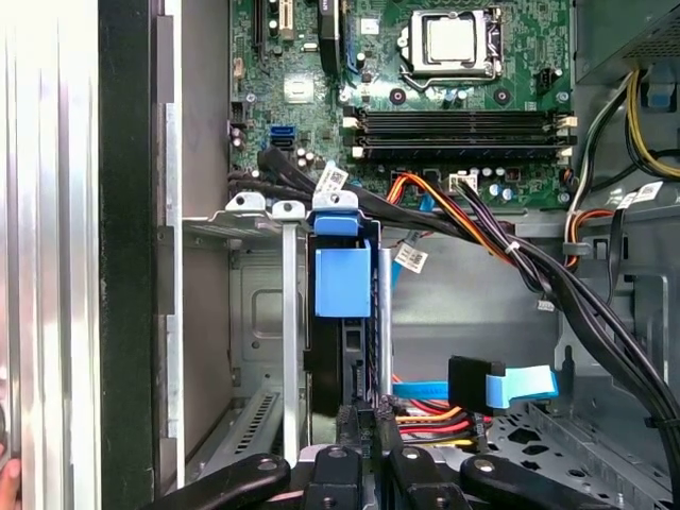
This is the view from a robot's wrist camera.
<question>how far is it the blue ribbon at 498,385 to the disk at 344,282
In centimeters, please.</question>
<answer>approx 7.2 centimeters</answer>
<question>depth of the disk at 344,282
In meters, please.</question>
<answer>It's roughly 0.160 meters from the lens.</answer>
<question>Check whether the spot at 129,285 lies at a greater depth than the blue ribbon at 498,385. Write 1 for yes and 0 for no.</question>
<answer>1</answer>
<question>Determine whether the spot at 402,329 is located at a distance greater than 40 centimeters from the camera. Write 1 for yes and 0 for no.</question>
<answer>0</answer>
